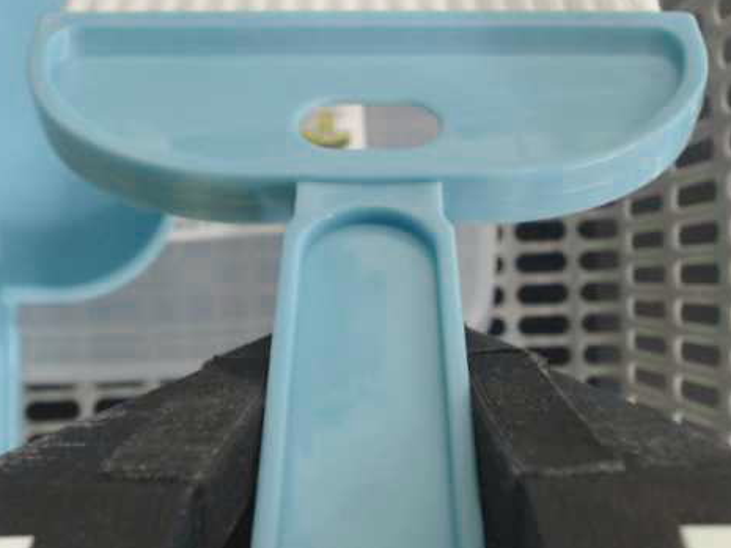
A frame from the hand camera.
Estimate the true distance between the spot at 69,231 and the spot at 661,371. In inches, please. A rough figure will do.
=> 9 inches or so.
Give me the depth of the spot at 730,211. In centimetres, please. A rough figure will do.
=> Somewhere near 35 centimetres.
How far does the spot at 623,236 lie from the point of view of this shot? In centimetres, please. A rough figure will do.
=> Roughly 44 centimetres.
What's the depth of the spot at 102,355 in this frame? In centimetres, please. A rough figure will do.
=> 40 centimetres from the camera.
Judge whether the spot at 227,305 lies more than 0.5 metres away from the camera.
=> no
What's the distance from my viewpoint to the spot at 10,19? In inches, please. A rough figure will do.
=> Its depth is about 14 inches.
